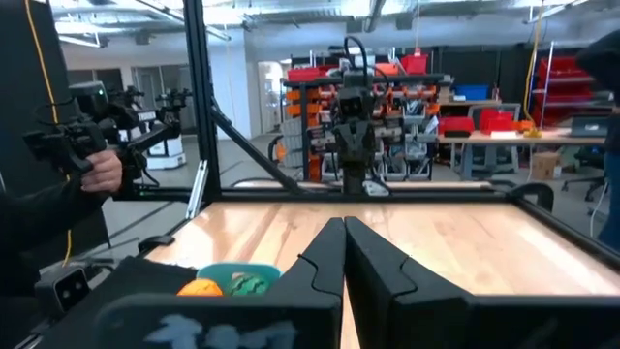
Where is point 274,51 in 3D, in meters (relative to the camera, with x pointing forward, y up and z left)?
(4.868, 1.939, 0.561)

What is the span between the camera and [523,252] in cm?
49.9

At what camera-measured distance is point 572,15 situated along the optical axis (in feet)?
13.403

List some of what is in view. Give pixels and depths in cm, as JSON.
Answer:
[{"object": "person", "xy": [58, 195], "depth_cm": 61.9}]

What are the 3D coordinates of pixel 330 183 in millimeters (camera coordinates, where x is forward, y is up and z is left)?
(851, -19, -54)

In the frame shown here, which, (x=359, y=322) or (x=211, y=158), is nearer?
(x=359, y=322)

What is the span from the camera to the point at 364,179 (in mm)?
767

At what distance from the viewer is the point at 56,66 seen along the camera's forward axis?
2075 millimetres

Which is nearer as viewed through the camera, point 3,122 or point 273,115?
point 3,122

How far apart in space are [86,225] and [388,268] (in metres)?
2.779

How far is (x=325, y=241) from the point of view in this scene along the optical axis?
82 mm

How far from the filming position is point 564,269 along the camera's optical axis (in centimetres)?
44.9

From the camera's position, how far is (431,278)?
6.3cm

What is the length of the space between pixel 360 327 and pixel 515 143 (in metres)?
2.490

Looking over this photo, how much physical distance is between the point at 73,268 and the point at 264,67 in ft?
16.082

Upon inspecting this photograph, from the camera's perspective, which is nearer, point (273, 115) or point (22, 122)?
point (22, 122)

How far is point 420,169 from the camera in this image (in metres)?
2.268

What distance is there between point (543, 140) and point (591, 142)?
253 mm
